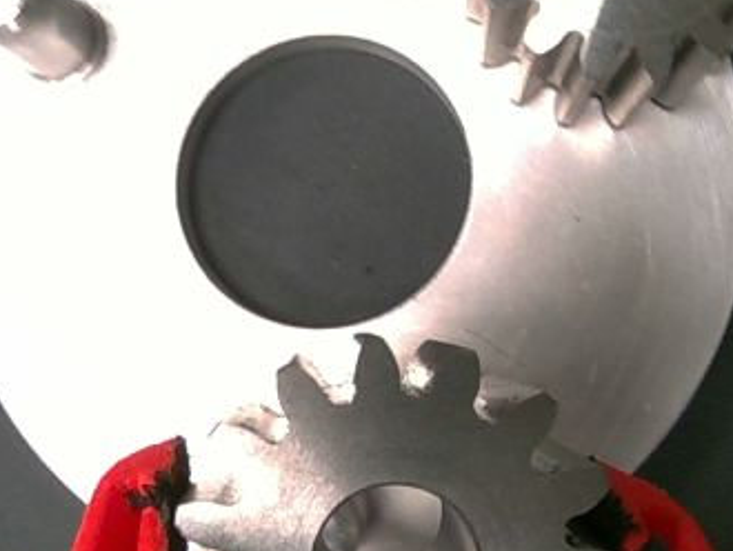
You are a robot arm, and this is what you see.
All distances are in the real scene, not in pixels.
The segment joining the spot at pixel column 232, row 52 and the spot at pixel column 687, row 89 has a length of 7.1cm.
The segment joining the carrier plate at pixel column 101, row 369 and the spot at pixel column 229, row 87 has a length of 5.3cm.
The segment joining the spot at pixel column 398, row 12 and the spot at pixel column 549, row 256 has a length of 4.6cm.
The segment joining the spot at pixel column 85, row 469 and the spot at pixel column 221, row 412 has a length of 2.5cm.
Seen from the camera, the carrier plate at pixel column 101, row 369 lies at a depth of 14.1cm.
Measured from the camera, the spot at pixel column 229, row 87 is 14.8cm away.
